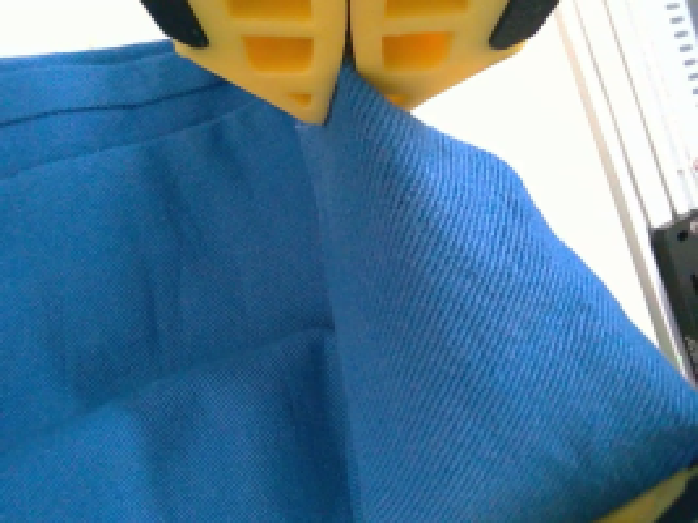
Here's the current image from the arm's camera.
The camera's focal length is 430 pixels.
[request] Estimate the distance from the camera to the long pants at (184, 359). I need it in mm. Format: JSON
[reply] {"answer_mm": 155}
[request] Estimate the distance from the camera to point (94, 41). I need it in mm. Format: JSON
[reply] {"answer_mm": 176}
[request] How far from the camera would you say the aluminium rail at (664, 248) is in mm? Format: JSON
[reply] {"answer_mm": 285}
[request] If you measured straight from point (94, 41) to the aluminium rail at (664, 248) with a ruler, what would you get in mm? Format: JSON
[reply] {"answer_mm": 346}
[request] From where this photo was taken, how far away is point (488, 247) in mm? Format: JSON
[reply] {"answer_mm": 68}
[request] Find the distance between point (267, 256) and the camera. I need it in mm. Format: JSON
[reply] {"answer_mm": 162}
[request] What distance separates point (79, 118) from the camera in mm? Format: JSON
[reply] {"answer_mm": 160}
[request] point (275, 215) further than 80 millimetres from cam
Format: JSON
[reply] {"answer": true}
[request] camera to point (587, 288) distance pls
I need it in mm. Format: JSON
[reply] {"answer_mm": 68}
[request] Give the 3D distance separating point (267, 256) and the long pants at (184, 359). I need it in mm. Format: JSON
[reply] {"answer_mm": 48}
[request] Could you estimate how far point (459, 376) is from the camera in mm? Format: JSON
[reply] {"answer_mm": 68}
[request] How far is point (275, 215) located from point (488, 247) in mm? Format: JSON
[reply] {"answer_mm": 109}
